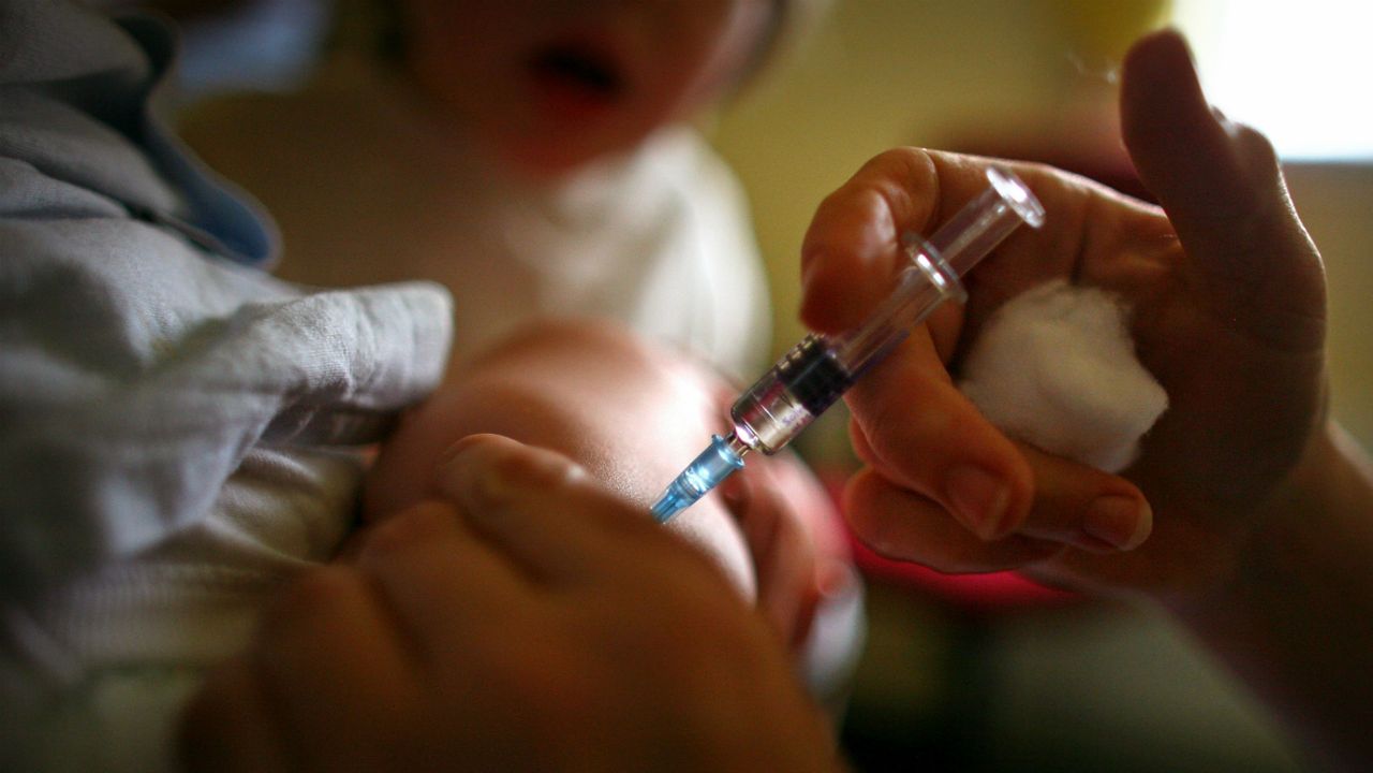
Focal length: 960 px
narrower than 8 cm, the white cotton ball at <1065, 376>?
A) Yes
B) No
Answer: A
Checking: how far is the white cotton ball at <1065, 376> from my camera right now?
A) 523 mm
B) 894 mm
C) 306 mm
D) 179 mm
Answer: D
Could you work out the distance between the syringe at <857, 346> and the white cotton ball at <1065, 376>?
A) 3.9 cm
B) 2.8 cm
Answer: A
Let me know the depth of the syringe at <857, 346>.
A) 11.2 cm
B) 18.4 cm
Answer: B
